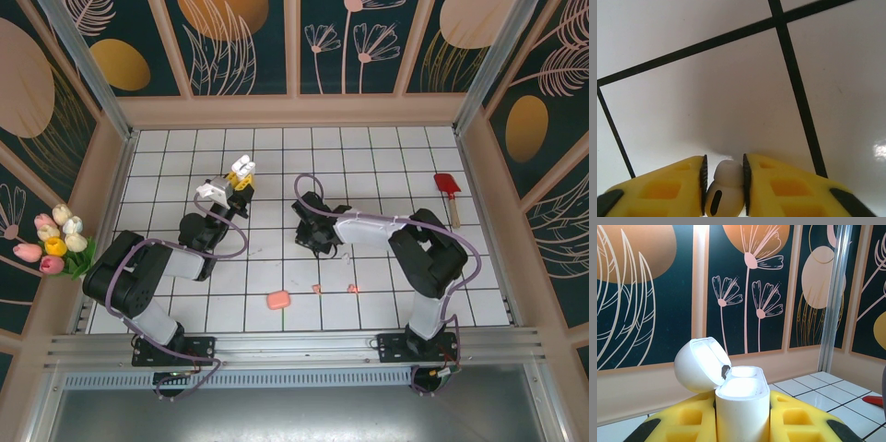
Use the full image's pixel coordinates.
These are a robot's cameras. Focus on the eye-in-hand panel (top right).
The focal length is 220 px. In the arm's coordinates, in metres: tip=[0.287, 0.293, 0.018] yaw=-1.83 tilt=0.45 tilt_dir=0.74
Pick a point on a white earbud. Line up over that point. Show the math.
White earbud: at (726, 197)
Spot straight below the gripper: (725, 166)
Gap right in the image ≈ 0.003 m
Gap up in the image ≈ -0.010 m
Image right, in the arm's axes = (cos(yaw), sin(yaw)) = (cos(-1.83), sin(-1.83)) = (-0.256, -0.967)
Image up, in the arm's axes = (-sin(yaw), cos(yaw)) = (0.967, -0.256)
Move = gap right × image right + gap up × image up = 0.003 × (-0.256, -0.967) + (-0.010) × (0.967, -0.256) = (-0.010, 0.000) m
New position = tip + move = (0.287, 0.293) + (-0.010, 0.000) = (0.277, 0.293) m
Length of the move = √((-0.010)² + 0.000²) = 0.010 m
Lined up before the move (within 0.02 m)? 0.010 < 0.02, so yes
